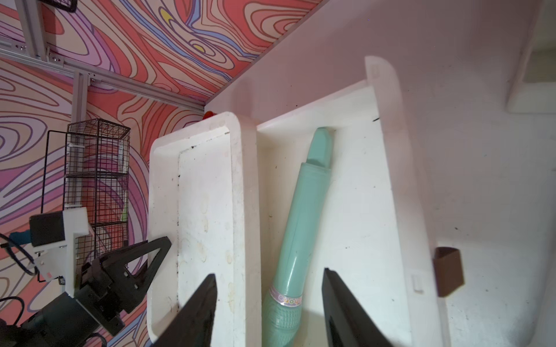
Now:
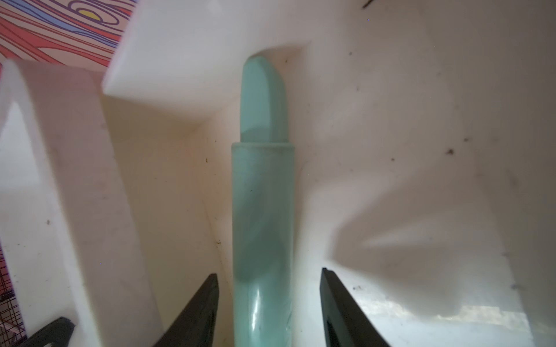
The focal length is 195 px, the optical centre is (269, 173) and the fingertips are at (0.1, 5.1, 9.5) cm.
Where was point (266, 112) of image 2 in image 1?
[323, 153]
